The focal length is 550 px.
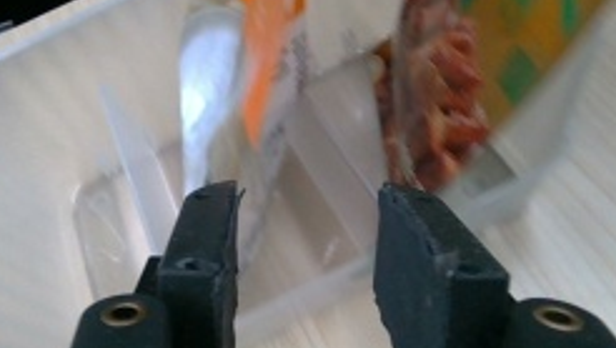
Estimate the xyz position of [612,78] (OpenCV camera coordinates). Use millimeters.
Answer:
(151, -47, 289)

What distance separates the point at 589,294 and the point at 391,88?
12.3 cm

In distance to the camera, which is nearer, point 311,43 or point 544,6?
point 544,6

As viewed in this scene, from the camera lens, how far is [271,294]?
254 mm

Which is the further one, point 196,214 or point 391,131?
point 391,131

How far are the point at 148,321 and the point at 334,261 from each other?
0.645 ft

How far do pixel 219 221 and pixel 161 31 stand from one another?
0.618 ft

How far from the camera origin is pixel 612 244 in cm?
24.4

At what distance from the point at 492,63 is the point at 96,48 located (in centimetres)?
17.3

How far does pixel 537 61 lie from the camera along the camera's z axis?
0.141m

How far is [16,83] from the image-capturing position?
0.774ft

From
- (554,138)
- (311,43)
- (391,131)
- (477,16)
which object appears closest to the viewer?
(477,16)

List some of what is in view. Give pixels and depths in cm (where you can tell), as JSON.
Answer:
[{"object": "orange-banded pouch", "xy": [249, 36]}, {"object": "bin wall", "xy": [26, 136], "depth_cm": 25.3}]

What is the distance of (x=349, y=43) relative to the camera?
312 mm

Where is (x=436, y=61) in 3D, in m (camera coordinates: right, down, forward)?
(0.044, -0.039, 0.195)

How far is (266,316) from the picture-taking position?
0.649 ft

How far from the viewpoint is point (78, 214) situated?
0.938 ft

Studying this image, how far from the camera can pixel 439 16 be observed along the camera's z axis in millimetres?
202
